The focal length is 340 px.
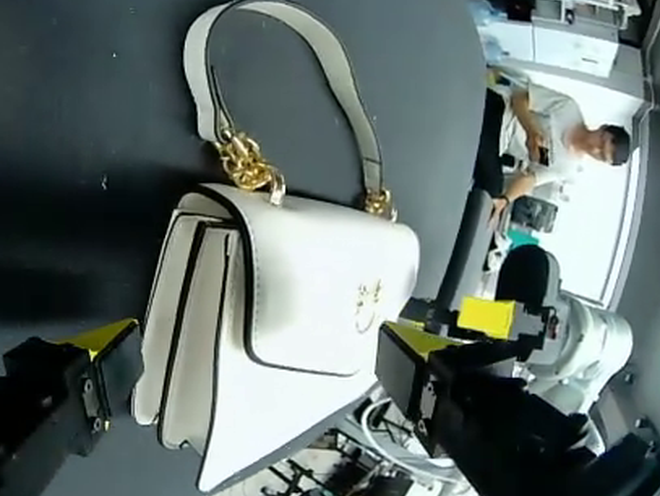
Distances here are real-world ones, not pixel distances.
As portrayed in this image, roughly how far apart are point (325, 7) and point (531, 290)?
0.982ft

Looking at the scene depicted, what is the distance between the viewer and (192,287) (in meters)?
0.12

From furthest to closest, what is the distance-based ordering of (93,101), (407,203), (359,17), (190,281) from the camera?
1. (407,203)
2. (359,17)
3. (190,281)
4. (93,101)

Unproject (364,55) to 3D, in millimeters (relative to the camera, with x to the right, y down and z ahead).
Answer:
(30, -135, 219)

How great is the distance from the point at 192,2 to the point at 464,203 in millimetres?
673

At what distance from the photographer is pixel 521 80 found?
377.1cm

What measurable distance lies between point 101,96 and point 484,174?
1651 millimetres

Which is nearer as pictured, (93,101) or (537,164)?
(93,101)

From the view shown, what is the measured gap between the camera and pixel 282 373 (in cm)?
14.8

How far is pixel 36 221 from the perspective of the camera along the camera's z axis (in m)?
0.09

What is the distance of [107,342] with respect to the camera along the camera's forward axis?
3.05 inches

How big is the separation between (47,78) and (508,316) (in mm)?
293

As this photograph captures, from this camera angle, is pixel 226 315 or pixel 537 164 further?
pixel 537 164

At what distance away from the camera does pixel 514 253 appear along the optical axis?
328 mm

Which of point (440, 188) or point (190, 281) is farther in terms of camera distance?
point (440, 188)

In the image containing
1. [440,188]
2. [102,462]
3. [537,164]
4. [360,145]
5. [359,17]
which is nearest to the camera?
[102,462]

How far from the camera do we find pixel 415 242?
27.1cm

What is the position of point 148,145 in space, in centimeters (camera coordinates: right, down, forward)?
(-6.9, -3.9, 11.4)

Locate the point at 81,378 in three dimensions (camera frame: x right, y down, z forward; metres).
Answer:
(-0.057, 0.034, 0.062)

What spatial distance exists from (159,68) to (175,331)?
0.342ft

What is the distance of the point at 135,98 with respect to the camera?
0.10m

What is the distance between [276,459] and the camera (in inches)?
13.47

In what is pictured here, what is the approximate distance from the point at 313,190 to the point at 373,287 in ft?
0.23
